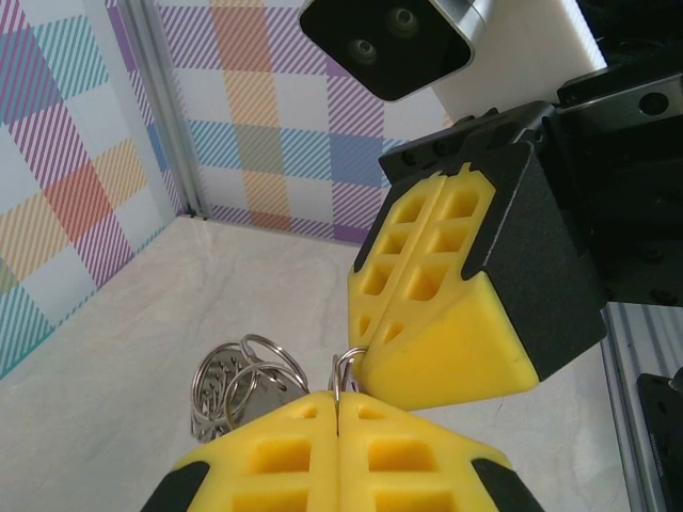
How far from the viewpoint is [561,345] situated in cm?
10.4

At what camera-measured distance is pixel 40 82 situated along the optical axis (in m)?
0.524

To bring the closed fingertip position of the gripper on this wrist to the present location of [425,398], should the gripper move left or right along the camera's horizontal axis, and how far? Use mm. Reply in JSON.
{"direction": "right", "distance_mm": 21}

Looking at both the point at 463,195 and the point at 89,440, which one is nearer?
the point at 463,195

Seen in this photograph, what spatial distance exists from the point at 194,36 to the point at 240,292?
1.318 ft

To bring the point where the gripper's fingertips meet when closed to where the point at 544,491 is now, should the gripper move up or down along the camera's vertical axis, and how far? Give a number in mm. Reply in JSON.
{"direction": "down", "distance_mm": 187}

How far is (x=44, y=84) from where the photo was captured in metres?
0.531

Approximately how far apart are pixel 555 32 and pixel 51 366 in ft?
2.066

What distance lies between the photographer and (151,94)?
2.271 feet

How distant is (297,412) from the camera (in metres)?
0.080

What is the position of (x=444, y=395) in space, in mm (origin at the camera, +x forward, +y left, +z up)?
(101, -26, -33)

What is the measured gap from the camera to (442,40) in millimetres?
112

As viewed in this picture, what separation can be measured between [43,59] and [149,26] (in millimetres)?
175

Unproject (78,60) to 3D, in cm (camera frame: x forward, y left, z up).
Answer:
(56.8, 35.3, 27.1)

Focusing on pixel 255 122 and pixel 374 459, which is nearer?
pixel 374 459

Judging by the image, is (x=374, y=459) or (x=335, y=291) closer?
(x=374, y=459)

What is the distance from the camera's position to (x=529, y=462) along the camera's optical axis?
415 millimetres

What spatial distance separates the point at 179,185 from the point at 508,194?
0.793m

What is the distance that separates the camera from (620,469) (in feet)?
1.331

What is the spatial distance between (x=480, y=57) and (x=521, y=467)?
415 millimetres

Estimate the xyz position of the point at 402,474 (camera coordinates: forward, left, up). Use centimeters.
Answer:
(6.0, -1.0, -3.1)

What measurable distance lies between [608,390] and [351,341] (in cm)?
49.5

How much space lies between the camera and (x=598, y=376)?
1.604ft

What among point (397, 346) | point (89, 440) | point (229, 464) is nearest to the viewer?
point (229, 464)

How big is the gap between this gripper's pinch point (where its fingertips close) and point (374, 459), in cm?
2.2

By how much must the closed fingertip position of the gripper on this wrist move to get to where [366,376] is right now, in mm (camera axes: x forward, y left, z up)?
(8, -7, 7)

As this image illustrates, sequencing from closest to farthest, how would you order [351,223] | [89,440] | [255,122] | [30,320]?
1. [89,440]
2. [30,320]
3. [255,122]
4. [351,223]
